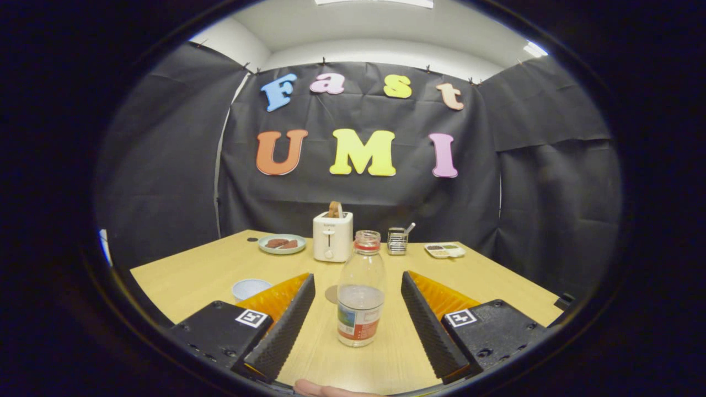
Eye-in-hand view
Operator: The standing bottle at pixel (x=360, y=291) and the spot at pixel (x=399, y=278): which is further from the camera? Answer in JSON.
Robot: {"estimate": "spot at pixel (x=399, y=278)"}
Operator: Is the spot at pixel (x=321, y=289) or the spot at pixel (x=380, y=291) the nearer one? Answer in JSON.
Robot: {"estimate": "spot at pixel (x=380, y=291)"}
Operator: Camera distance of the spot at pixel (x=311, y=133) (inches)? Answer in JSON.
Robot: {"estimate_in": 36.4}
Operator: Could you check which is nearer to the camera, the spot at pixel (x=465, y=278) or the spot at pixel (x=251, y=317)? Answer in JSON.
Robot: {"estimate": "spot at pixel (x=251, y=317)"}
Operator: Depth estimate for the spot at pixel (x=503, y=235), please. (Unit: inches) Answer in JSON.
Robot: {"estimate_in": 32.7}
